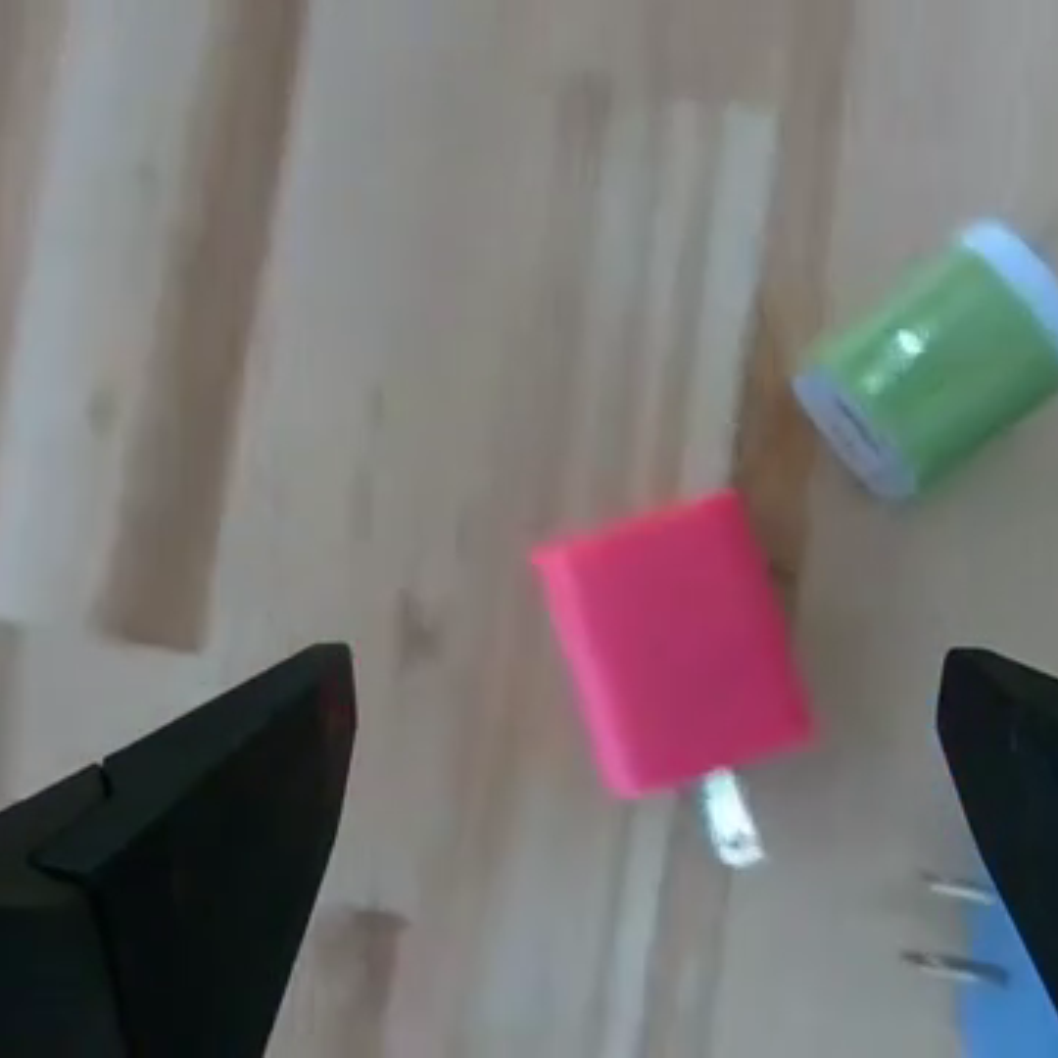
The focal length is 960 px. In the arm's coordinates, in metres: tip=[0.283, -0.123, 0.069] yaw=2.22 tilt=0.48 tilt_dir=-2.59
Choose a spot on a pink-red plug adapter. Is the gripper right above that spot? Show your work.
Pink-red plug adapter: at (671, 639)
Spot straight below the gripper: (619, 695)
Offset right in the image ≈ 0.007 m
Offset up in the image ≈ 0.008 m
Image right, in the arm's axes = (cos(yaw), sin(yaw)) = (cos(2.22), sin(2.22)) = (-0.605, 0.797)
Image up, in the arm's axes = (-sin(yaw), cos(yaw)) = (-0.797, -0.605)
Move = offset right × image right + offset up × image up = 0.007 × (-0.605, 0.797) + 0.008 × (-0.797, -0.605) = (-0.011, 0.001) m
New position = tip + move = (0.283, -0.123) + (-0.011, 0.001) = (0.272, -0.122) m
Length of the move = √((-0.011)² + 0.001²) = 0.011 m
Lined up (within 0.02 m)? 0.011 < 0.02, so yes
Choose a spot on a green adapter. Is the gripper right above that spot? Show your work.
Green adapter: at (938, 360)
Spot straight below the gripper: (619, 695)
Offset right in the image ≈ 0.047 m
Offset up in the image ≈ 0.049 m
Image right, in the arm's axes = (cos(yaw), sin(yaw)) = (cos(2.22), sin(2.22)) = (-0.605, 0.797)
Image up, in the arm's axes = (-sin(yaw), cos(yaw)) = (-0.797, -0.605)
Move = offset right × image right + offset up × image up = 0.047 × (-0.605, 0.797) + 0.049 × (-0.797, -0.605) = (-0.067, 0.008) m
New position = tip + move = (0.283, -0.123) + (-0.067, 0.008) = (0.216, -0.115) m
Length of the move = √((-0.067)² + 0.008²) = 0.067 m
Lined up (within 0.02 m)? 0.067 ≥ 0.02, so no
